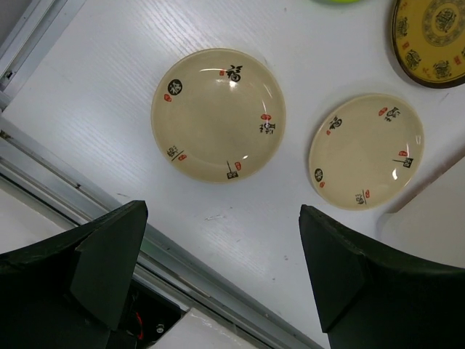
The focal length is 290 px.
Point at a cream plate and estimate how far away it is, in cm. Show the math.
Location: (219, 109)
Edge pixels: (152, 115), (285, 115)
Apparent span = 285 - 152 = 133 px
Physical span ≈ 15.2 cm
Depth = focal length × physical span / apparent span = 290 × 15.2 / 133 = 33.1 cm
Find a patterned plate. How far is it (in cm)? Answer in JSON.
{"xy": [429, 27], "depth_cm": 32.2}
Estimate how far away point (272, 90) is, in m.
0.326
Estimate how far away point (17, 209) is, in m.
0.344
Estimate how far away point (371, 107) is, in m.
0.346
